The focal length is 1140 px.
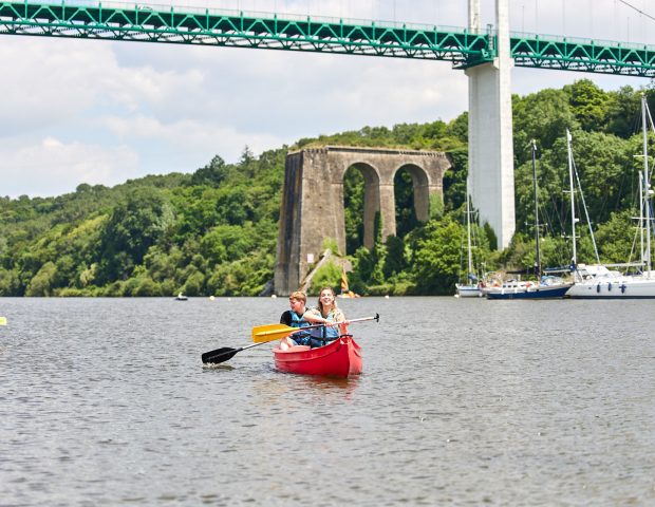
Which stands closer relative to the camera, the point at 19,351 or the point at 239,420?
the point at 239,420

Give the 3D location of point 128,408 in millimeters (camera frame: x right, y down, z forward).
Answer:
(-3292, 2559, 18859)

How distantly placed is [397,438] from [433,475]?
238cm

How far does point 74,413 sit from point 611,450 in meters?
8.60

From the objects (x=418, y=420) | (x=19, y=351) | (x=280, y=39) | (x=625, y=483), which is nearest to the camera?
(x=625, y=483)

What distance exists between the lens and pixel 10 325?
50.8 m

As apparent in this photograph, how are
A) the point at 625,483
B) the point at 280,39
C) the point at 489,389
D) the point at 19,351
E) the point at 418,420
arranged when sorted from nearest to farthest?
the point at 625,483
the point at 418,420
the point at 489,389
the point at 19,351
the point at 280,39

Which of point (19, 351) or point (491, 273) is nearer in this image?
point (19, 351)

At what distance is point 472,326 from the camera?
139 ft

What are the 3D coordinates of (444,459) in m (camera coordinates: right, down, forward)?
(1.40, 2.48, 13.70)

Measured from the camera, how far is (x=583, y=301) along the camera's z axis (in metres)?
64.7

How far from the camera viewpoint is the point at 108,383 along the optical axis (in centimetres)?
2286

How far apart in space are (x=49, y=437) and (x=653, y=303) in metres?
47.9

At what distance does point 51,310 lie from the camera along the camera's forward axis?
75.8 meters

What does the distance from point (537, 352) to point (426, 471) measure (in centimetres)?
1683

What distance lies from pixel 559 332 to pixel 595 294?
1187 inches

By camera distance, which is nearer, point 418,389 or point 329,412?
point 329,412

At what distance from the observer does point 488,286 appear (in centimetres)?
7519

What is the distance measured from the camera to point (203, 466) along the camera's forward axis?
13477 millimetres

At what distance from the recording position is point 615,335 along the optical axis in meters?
34.8

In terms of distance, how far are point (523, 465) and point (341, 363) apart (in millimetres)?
9444

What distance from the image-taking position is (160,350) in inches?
1299

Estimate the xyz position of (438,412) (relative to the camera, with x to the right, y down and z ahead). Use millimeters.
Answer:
(1734, 2474, 17750)
